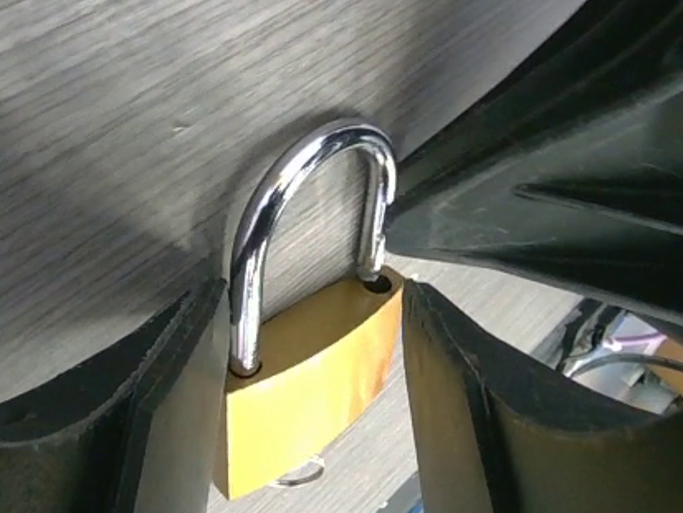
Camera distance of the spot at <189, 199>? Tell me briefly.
The distance from the camera to the spot at <189, 199> is 13.1 centimetres.
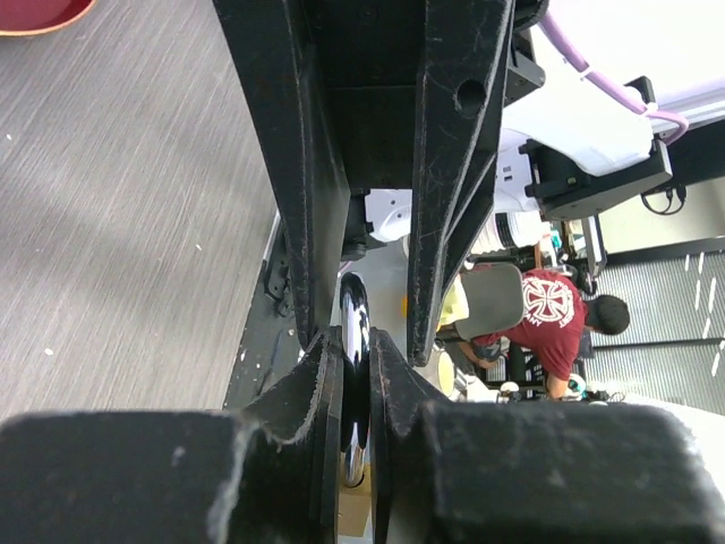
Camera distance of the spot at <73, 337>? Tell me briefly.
The distance from the camera to the spot at <73, 337> is 36.9 centimetres.
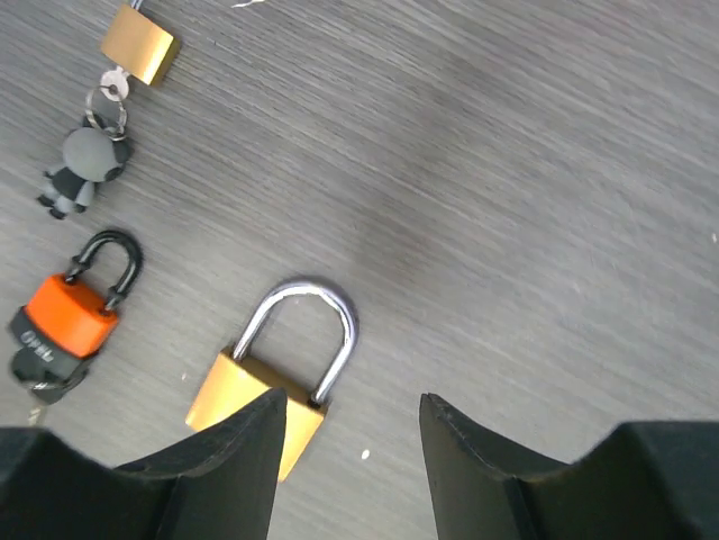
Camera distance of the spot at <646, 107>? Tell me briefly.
The distance from the camera to the spot at <646, 107> is 17.9 centimetres.
